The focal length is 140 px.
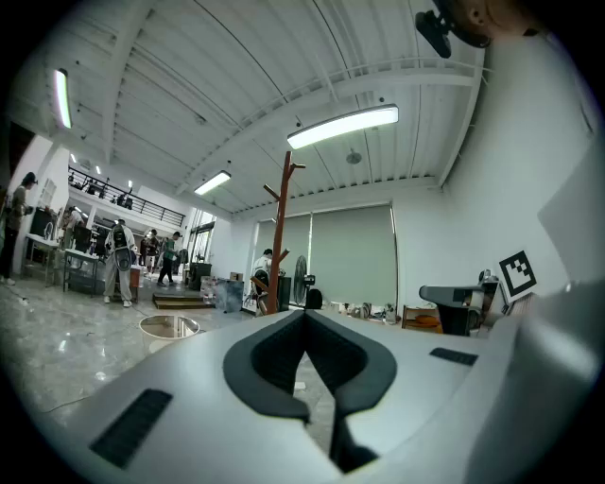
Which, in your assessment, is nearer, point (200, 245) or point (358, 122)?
point (358, 122)

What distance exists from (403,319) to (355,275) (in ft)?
3.708

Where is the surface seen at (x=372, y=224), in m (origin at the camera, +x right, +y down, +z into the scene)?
(1.390, -0.343, 2.645)

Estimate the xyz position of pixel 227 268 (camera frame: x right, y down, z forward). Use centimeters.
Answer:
(-223.9, 81.1, 394.6)

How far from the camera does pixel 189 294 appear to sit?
3.003 meters

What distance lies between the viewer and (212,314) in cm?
263.6

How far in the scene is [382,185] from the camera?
2434 millimetres

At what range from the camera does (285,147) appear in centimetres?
188.3

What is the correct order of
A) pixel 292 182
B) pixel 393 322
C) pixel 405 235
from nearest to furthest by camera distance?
pixel 393 322, pixel 405 235, pixel 292 182

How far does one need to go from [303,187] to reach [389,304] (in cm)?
276.5

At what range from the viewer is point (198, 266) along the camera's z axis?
3.632 m

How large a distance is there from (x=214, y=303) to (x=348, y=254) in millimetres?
3429

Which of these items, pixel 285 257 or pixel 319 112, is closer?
pixel 319 112

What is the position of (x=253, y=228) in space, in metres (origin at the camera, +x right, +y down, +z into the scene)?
(-1.367, -0.381, 3.892)

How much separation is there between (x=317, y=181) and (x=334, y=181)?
33.1 centimetres

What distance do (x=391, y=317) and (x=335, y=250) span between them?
1598 millimetres

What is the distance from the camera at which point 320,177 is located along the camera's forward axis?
2513mm

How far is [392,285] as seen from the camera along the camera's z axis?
2.257 m

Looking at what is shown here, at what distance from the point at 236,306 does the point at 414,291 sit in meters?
3.773

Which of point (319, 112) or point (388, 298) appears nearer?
point (319, 112)

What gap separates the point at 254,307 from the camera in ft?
10.440

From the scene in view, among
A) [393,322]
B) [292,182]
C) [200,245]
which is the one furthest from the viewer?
[200,245]

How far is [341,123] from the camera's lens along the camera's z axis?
44.55 inches
